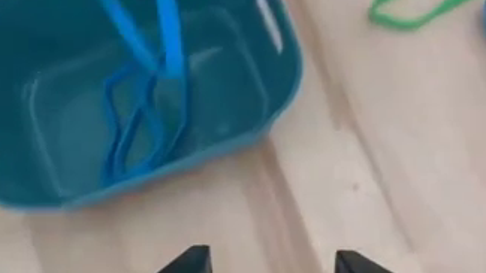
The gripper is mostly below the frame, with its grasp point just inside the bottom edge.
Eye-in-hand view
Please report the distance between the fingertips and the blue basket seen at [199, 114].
16.9 cm
